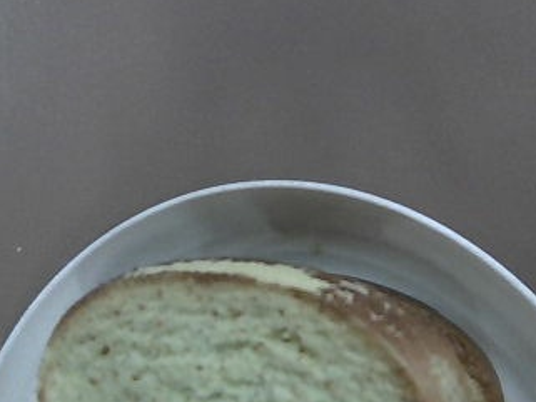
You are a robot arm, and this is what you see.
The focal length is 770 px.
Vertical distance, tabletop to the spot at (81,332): 6 centimetres.
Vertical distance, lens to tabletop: 22 centimetres.
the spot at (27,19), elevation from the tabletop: 0 centimetres.
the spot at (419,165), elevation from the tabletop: 0 centimetres.
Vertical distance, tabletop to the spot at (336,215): 2 centimetres.
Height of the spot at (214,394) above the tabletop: 7 centimetres.
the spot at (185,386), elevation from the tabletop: 7 centimetres.
